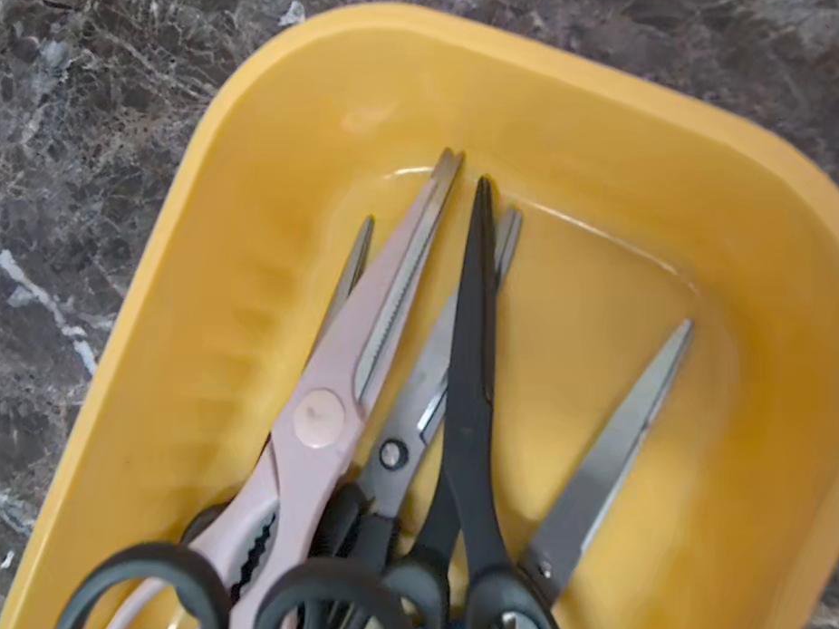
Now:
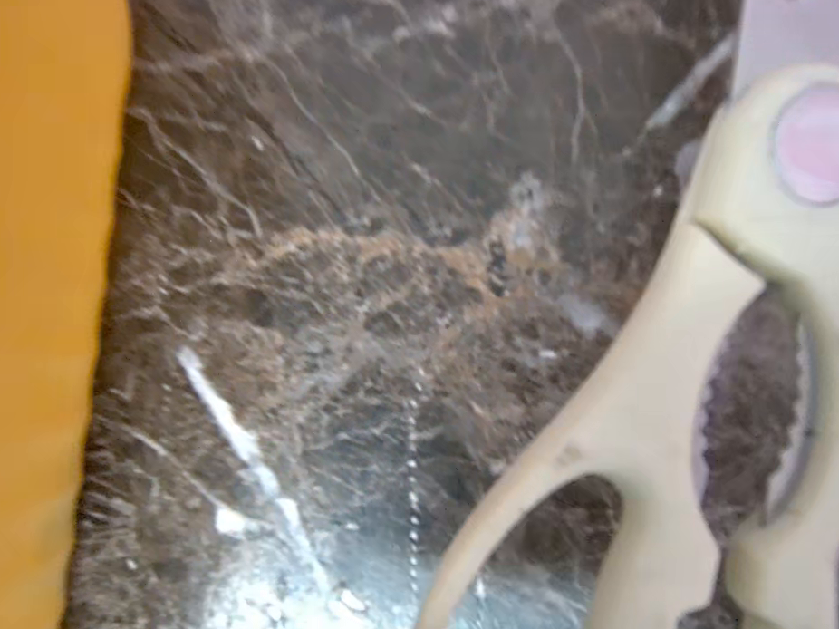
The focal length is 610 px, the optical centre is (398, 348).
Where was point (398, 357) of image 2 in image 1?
out of view
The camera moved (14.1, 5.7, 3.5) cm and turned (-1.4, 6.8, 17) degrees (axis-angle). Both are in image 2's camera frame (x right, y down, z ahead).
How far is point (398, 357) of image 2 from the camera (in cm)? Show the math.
In image 1: out of view, so can't triangulate
Estimated depth ≈ 14.4 cm
